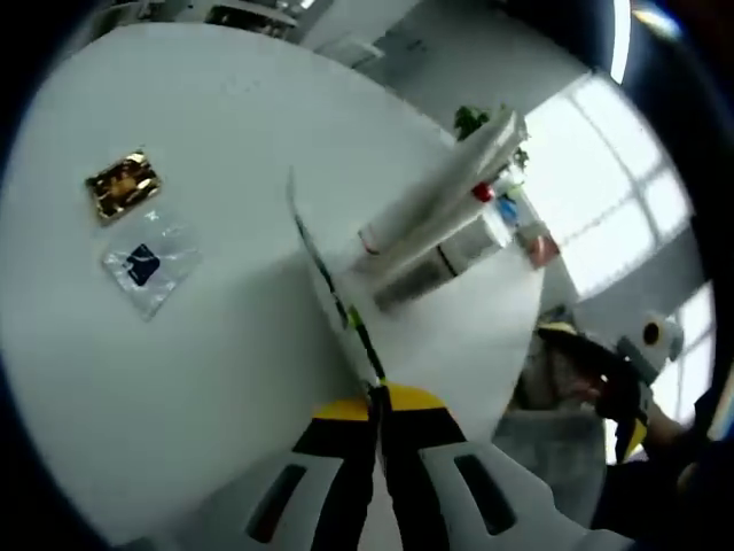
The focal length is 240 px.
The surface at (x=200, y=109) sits eighteen centimetres from the camera.
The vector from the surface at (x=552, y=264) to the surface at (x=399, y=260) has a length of two hundred thirty centimetres.
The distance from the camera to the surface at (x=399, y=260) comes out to twenty-one centimetres.
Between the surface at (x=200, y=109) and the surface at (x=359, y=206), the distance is twenty-four centimetres.
